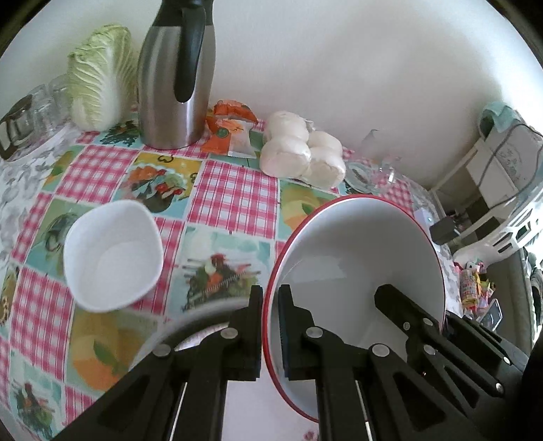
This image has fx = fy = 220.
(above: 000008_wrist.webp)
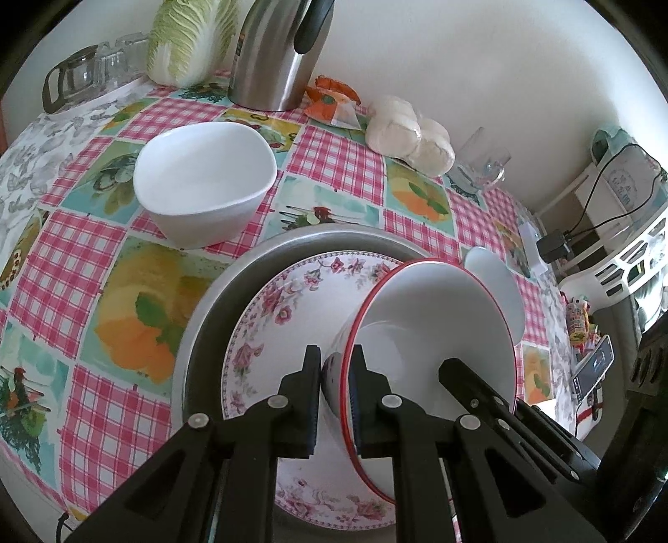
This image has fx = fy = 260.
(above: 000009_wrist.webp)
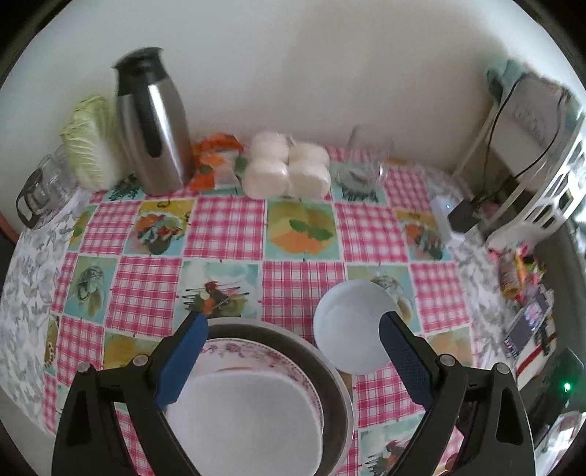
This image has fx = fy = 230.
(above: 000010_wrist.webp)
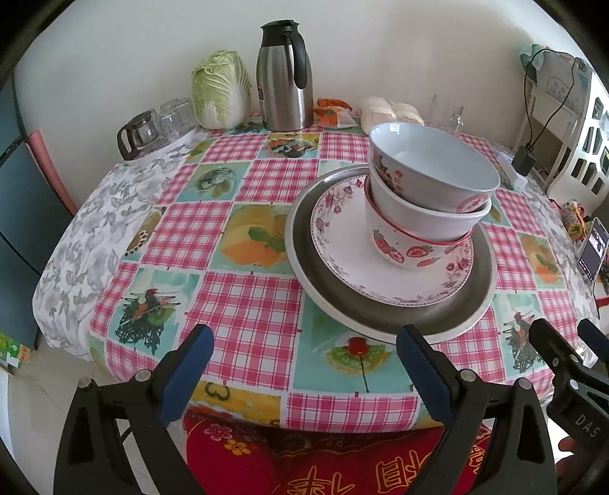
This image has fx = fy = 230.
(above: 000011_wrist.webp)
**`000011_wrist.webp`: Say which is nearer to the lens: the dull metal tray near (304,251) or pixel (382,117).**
The dull metal tray near (304,251) sits closer.

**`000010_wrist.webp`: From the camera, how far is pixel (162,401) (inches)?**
It's roughly 2.3 inches from the lens.

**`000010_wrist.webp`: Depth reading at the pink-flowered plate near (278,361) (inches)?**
Roughly 8.3 inches.

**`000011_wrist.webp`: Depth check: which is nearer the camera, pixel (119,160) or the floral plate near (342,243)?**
That would be the floral plate near (342,243).

